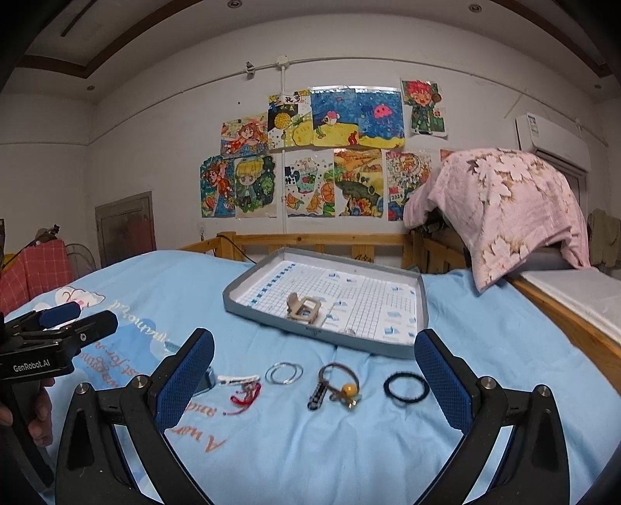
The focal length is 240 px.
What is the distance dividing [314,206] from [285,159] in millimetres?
309

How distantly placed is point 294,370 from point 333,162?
3.645 feet

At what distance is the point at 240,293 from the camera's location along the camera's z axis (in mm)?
457

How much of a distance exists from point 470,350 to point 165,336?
46.6cm

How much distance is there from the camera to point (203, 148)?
1259mm

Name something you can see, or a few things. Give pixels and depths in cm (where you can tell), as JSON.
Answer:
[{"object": "shallow grey tray", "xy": [266, 318], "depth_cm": 37.4}, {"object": "beige hair clip", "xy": [305, 309], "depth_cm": 39.8}, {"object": "wooden bed rail", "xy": [322, 243], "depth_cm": 123.5}, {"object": "pink floral cloth", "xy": [509, 202], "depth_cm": 39.3}, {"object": "orange bead", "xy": [351, 390], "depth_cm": 24.1}, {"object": "black hair tie", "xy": [406, 387]}]

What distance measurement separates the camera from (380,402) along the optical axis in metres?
0.229

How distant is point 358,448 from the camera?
0.566ft

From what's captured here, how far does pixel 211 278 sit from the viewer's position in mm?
481

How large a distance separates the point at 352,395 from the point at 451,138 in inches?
53.72

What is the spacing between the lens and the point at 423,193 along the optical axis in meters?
0.875

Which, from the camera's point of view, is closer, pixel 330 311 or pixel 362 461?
pixel 362 461

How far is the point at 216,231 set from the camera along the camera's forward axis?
54.02 inches

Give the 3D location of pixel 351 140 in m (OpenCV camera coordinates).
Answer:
(0.208, -0.638, 1.133)

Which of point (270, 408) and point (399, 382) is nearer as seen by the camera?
point (270, 408)

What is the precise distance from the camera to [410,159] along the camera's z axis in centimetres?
110.8

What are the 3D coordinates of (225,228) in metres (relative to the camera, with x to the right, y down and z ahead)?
(-0.519, -0.198, 1.358)

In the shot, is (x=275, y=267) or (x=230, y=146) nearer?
(x=275, y=267)
